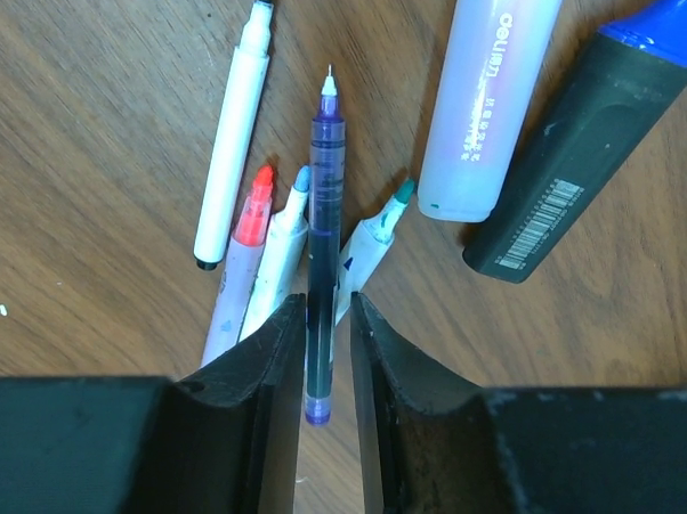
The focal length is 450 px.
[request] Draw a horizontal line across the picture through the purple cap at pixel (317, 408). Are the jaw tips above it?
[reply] Yes
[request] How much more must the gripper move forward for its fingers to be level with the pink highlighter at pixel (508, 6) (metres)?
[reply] 0.02 m
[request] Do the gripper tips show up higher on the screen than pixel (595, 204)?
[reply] No
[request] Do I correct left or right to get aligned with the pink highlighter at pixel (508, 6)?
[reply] Right
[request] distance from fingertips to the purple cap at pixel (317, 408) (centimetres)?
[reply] 4 cm
